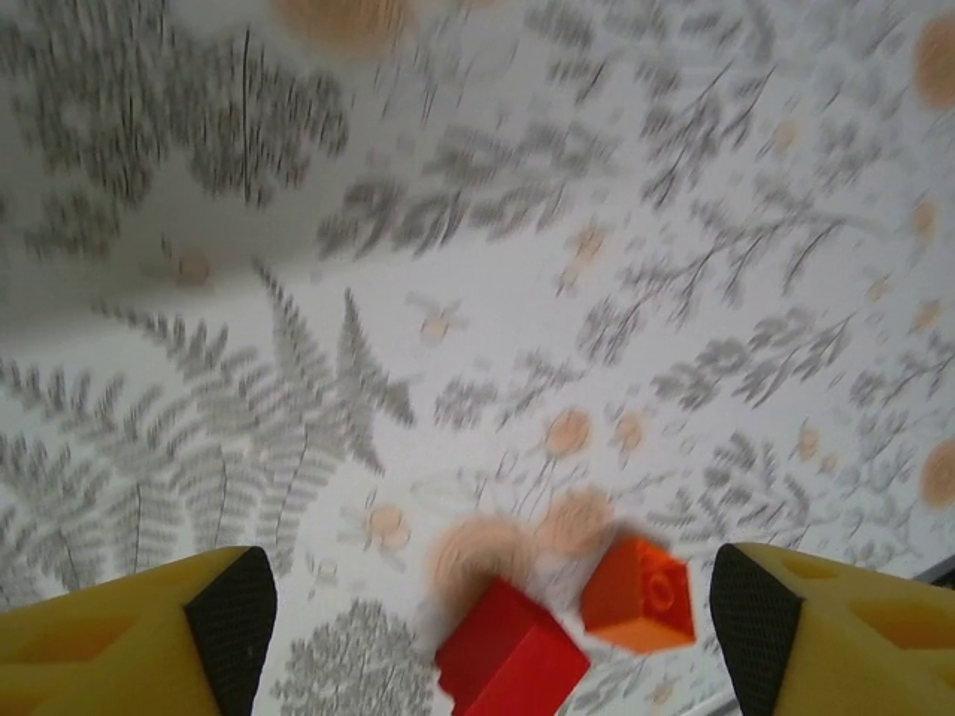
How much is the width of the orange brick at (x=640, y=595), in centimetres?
~4.1 centimetres
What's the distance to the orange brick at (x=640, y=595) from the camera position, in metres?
~0.210 metres
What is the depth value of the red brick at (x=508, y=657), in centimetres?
~18.7 centimetres
